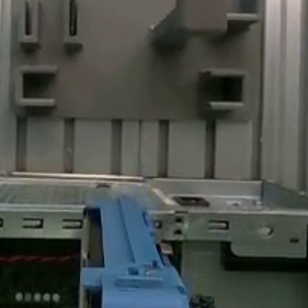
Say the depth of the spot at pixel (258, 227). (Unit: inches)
approximately 14 in
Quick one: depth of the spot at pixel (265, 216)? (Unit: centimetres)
approximately 35 cm
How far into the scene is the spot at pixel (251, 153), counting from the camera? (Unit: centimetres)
approximately 52 cm
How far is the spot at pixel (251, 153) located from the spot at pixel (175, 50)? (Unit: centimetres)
approximately 11 cm
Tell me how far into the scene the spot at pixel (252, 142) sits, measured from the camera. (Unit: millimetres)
approximately 519 mm
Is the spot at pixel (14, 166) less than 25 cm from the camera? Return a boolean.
false
